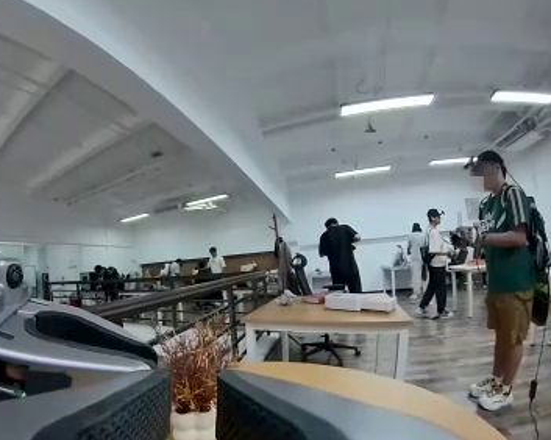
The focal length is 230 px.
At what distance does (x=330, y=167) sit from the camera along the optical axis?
18.842 feet

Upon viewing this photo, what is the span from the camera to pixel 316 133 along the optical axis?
4.644 meters

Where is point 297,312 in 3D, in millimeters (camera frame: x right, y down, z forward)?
(170, 625, 1575)

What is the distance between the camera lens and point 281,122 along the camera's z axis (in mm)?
4190

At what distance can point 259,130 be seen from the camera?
4.161m

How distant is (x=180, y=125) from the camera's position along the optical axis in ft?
5.410

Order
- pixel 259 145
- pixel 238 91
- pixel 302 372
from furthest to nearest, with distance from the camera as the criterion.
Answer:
pixel 259 145 > pixel 238 91 > pixel 302 372

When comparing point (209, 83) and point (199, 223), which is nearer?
point (209, 83)

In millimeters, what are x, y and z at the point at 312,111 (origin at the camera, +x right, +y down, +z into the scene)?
(677, -1806, 4022)

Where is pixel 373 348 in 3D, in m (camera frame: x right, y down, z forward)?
(1.246, 1.456, 2.611)

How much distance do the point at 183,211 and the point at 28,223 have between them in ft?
14.203

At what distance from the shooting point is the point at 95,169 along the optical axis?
13.713ft

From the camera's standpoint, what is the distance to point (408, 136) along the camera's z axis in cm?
505.4

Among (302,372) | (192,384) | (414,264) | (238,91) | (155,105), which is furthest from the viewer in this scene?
(414,264)

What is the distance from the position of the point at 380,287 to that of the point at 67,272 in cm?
800.8

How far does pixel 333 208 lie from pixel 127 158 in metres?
4.992

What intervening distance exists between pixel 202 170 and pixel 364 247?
4.340 metres

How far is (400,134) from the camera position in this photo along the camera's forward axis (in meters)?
4.989

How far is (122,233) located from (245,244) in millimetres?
3270

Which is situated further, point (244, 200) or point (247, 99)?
point (244, 200)

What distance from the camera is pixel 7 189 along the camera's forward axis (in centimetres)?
350.1

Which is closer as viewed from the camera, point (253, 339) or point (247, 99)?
point (253, 339)

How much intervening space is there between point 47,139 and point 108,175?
1721mm
